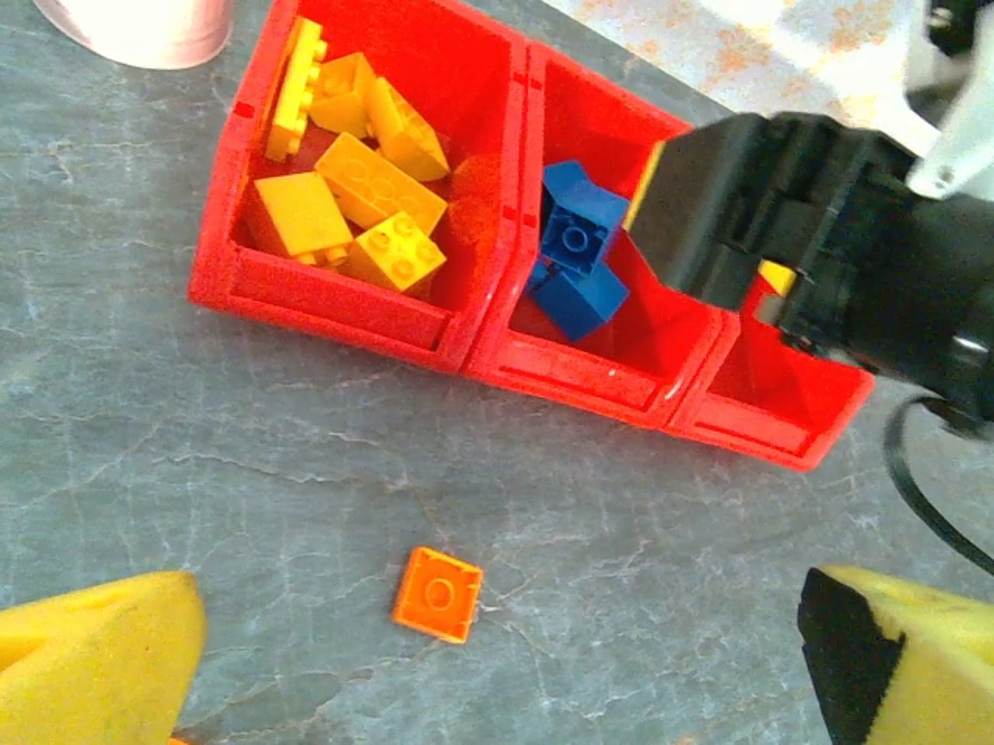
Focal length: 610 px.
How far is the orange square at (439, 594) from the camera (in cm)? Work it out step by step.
Actual size ≈ 3.2 cm
Opposite edges: (427, 632), (452, 557)
Size in the image = √((452 − 427)² + (632 − 557)²) = 79 px
Distance = focal length × actual size ÷ size in the image = 610 × 3.2 ÷ 79 = 24.7 cm
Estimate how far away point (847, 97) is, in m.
0.58
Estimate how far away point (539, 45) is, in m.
0.32
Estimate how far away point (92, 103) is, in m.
0.28
